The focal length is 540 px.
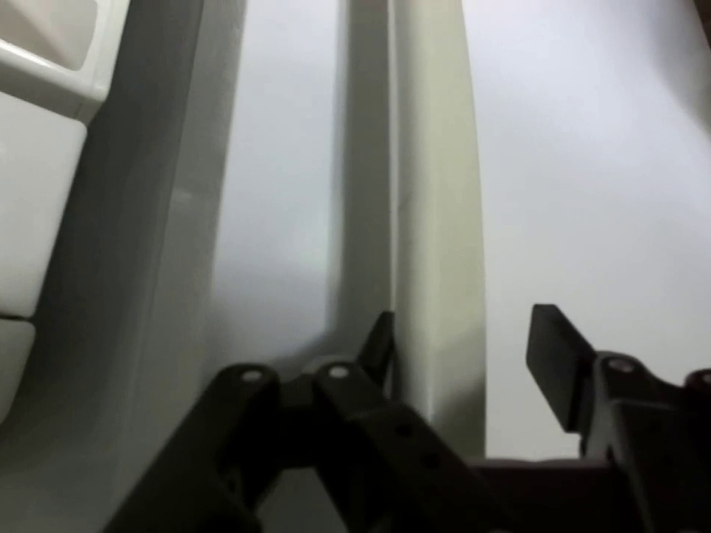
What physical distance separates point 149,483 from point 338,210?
118 mm

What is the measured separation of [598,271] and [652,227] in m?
0.105

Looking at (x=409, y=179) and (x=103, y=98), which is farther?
(x=103, y=98)

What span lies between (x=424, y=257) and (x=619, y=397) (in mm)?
56

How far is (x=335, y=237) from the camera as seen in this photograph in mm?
183

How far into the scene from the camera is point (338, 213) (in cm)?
18.7

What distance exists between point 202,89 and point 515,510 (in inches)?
6.71

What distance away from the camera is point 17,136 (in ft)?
0.643

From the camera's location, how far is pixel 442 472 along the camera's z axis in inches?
3.18

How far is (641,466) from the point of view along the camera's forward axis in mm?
82

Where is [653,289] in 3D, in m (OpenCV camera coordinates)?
(0.205, 0.016, 0.371)

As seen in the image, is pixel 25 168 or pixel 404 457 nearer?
pixel 404 457

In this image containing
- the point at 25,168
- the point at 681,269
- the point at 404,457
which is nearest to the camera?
the point at 404,457

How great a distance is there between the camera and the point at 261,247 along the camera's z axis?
0.549 feet

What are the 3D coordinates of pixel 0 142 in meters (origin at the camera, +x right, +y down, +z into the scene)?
(-0.124, -0.043, 0.192)

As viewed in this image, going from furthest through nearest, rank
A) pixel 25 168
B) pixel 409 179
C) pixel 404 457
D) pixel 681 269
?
1. pixel 681 269
2. pixel 25 168
3. pixel 409 179
4. pixel 404 457

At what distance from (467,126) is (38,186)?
0.152 metres

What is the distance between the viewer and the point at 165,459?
92mm

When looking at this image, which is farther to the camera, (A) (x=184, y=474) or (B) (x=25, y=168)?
(B) (x=25, y=168)

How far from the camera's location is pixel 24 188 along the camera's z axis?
0.194 metres

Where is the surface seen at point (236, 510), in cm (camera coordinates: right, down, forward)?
(-1.8, 3.7, 8.3)

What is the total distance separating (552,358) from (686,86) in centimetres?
56.9

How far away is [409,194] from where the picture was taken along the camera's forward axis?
14.8cm
